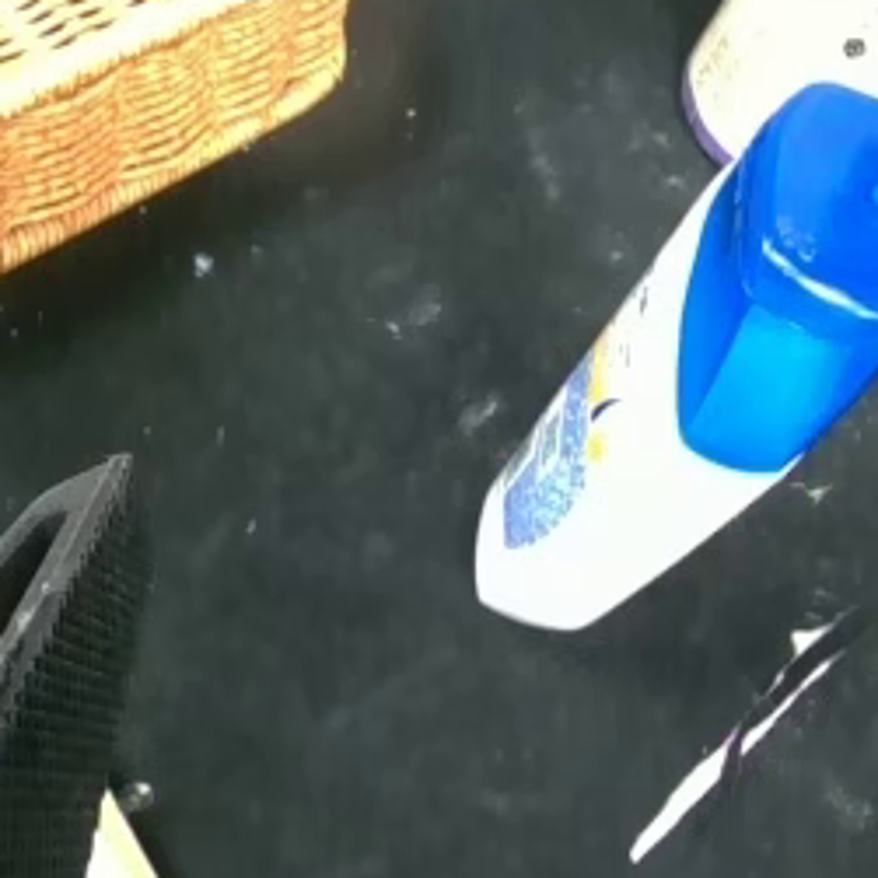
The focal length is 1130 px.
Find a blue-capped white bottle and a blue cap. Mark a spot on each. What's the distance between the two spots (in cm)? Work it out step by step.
Blue-capped white bottle: at (771, 313), depth: about 16.7 cm
Blue cap: at (827, 218), depth: about 16.6 cm
Difference across the image: about 1.6 cm
Depth difference = 16.7 - 16.6 = 0.1 cm
Total distance = sqrt(difference across the image^2 + depth difference^2) = sqrt(1.6^2 + 0.1^2) = 1.6 cm
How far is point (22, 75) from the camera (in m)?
0.25
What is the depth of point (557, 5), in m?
0.38
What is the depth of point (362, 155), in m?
0.34
